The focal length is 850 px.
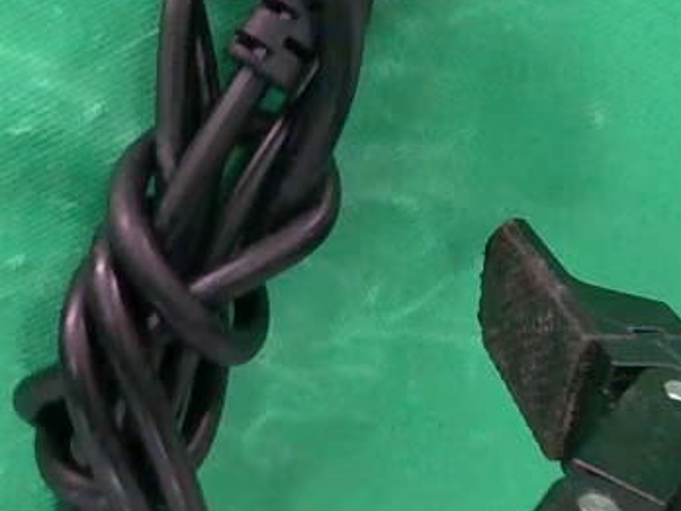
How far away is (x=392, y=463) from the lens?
0.21m

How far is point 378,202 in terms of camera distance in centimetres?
19.3

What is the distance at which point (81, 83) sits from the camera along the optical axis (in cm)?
16.8

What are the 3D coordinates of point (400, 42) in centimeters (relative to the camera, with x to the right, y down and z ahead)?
(1.2, -4.5, 18.3)

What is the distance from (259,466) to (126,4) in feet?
0.36

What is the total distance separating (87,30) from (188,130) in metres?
0.03

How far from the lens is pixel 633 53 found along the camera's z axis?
196 millimetres

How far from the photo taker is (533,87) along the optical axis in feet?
0.63

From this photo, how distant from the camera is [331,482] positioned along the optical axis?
0.21m

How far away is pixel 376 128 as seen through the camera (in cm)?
18.8

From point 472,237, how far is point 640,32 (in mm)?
56

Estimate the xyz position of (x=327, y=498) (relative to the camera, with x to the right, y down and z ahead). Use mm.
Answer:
(-4, 58, 212)

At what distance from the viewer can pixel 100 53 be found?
167mm
